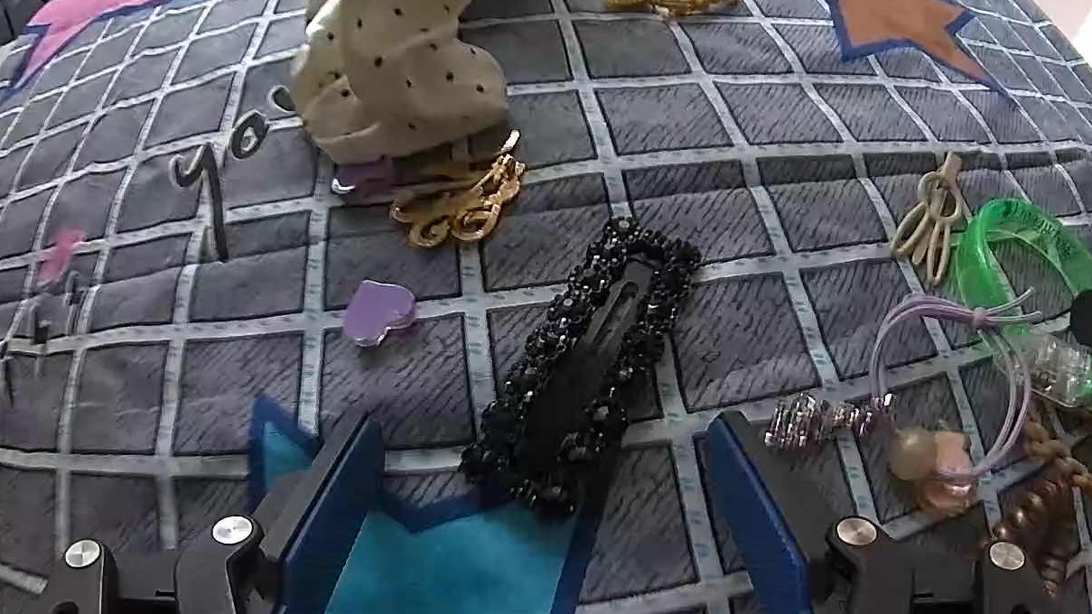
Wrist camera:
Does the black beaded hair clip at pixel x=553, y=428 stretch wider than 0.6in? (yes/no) yes
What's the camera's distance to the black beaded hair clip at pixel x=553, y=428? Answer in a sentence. The estimated depth of the black beaded hair clip at pixel x=553, y=428 from the camera is 119mm.
